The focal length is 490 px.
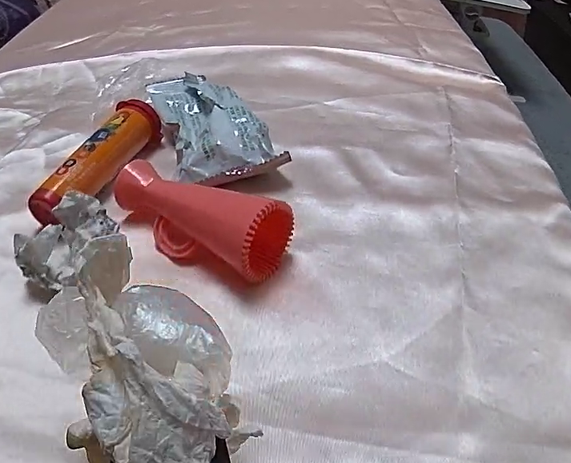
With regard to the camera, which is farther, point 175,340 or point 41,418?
point 41,418

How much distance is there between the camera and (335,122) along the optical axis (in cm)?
31.5

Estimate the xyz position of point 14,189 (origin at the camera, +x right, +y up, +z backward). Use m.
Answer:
(-0.169, 0.033, -0.280)

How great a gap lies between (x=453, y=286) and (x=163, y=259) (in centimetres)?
13.7

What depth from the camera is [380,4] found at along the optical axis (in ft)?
1.675

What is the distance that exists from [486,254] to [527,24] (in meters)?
1.649

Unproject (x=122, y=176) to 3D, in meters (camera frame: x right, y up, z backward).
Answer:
(-0.082, 0.030, -0.245)

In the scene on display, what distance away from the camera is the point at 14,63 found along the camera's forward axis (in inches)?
17.79

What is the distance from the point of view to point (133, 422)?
0.100 m

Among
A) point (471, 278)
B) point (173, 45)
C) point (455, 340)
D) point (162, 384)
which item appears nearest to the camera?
point (162, 384)

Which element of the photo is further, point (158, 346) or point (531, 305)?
point (531, 305)

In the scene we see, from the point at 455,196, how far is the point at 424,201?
0.79 inches

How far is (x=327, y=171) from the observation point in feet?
0.910

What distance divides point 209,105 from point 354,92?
10.8 centimetres

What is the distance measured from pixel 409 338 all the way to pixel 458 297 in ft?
0.112

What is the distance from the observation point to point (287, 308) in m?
0.208

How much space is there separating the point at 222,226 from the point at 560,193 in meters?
0.208

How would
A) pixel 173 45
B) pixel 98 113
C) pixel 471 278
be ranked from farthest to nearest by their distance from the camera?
pixel 173 45
pixel 98 113
pixel 471 278

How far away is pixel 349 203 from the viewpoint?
257 mm

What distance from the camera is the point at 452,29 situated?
460mm

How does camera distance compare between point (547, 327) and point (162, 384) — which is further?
point (547, 327)

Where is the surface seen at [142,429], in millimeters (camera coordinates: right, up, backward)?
(-31, -43, -99)

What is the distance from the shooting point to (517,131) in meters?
0.316
